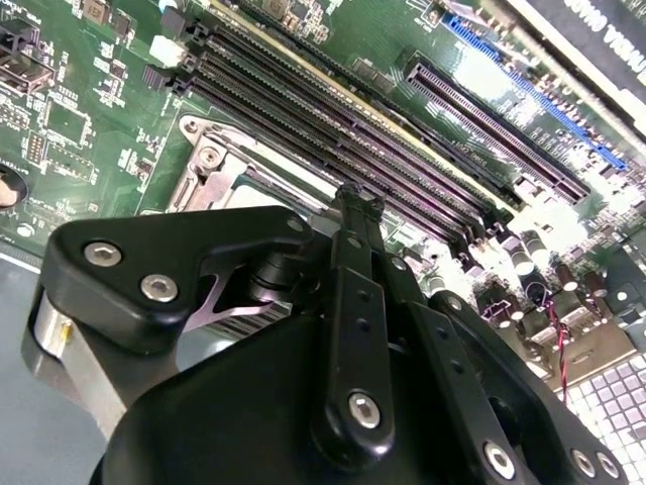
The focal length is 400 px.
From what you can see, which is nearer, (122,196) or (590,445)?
(590,445)

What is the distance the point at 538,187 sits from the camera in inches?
6.62

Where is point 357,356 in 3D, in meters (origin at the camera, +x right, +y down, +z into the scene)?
(0.007, 0.021, 0.073)

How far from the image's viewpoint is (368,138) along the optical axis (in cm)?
15.6

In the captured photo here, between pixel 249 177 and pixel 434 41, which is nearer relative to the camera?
pixel 434 41

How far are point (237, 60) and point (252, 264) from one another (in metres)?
0.083

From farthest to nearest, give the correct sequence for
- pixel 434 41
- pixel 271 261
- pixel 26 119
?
pixel 26 119 → pixel 434 41 → pixel 271 261

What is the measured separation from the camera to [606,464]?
7.8cm

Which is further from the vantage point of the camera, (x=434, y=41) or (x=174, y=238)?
(x=434, y=41)

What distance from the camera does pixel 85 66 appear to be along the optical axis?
15.1 cm

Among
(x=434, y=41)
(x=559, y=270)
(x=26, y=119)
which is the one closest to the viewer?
(x=434, y=41)

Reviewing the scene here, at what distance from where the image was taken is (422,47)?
13.9 cm

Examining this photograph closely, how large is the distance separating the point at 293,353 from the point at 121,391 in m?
0.030

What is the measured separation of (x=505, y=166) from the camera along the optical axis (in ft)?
0.537

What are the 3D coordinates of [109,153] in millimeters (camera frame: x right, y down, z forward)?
(-92, -38, 173)

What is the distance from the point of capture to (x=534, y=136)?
0.507 feet

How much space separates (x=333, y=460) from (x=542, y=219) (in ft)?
0.524

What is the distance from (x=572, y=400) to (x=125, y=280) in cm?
20.7

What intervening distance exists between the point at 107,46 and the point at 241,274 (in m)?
0.106

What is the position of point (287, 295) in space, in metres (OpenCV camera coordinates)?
(-0.009, 0.015, 0.111)

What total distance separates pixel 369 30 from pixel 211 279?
3.96 inches

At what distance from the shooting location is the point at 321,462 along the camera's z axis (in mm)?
59

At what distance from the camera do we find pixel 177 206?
0.181m
